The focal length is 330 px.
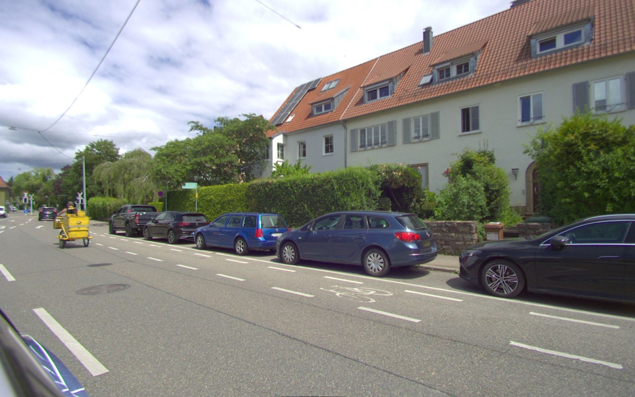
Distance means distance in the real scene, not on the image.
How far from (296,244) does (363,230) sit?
2.09 m

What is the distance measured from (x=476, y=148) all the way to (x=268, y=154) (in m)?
17.4

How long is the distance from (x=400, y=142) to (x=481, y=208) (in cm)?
1084

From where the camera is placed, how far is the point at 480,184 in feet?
34.5

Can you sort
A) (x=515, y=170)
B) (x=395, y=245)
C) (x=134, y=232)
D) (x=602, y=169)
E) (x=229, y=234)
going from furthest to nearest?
1. (x=134, y=232)
2. (x=515, y=170)
3. (x=229, y=234)
4. (x=602, y=169)
5. (x=395, y=245)

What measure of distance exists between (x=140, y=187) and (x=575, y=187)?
97.3 ft

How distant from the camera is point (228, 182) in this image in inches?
885

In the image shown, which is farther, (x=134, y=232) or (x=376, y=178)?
(x=134, y=232)

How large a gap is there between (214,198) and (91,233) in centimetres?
767

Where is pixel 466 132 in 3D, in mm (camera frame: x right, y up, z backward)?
(8411, 3433, -18034)

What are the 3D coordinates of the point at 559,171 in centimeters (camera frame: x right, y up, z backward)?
(644, 67, -861)

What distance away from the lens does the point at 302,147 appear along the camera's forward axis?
29.5 m

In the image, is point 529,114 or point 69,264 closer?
point 69,264

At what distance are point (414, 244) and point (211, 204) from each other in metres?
15.1

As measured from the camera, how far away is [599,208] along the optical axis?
7894 millimetres

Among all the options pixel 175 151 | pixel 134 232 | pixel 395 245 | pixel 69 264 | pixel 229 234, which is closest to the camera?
pixel 395 245

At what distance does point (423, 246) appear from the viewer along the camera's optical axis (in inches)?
289

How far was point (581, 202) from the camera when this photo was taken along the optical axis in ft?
26.6

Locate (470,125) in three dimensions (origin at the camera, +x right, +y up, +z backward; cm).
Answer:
(1020, 452, -2128)

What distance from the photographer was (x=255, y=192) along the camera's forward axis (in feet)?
55.5

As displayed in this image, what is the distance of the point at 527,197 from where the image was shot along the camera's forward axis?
16083 mm

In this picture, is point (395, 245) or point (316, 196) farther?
point (316, 196)

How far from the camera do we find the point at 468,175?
12.2 m
